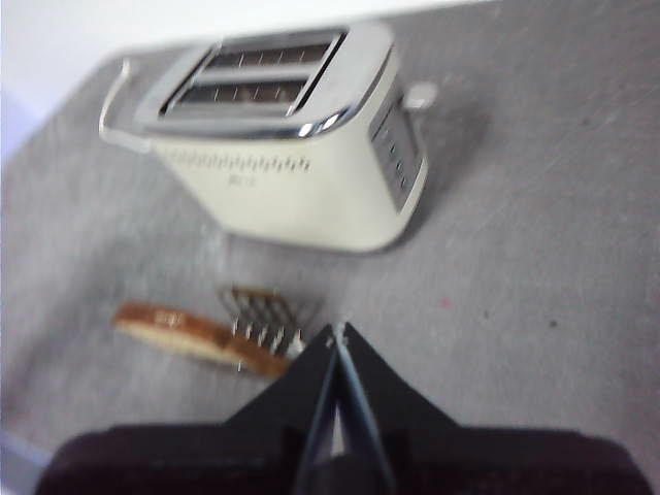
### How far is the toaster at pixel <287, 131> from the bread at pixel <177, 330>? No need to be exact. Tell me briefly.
Roughly 168 mm.

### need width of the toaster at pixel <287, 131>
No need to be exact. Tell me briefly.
Around 253 mm across.

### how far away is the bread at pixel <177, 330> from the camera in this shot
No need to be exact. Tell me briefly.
Looks like 329 mm.

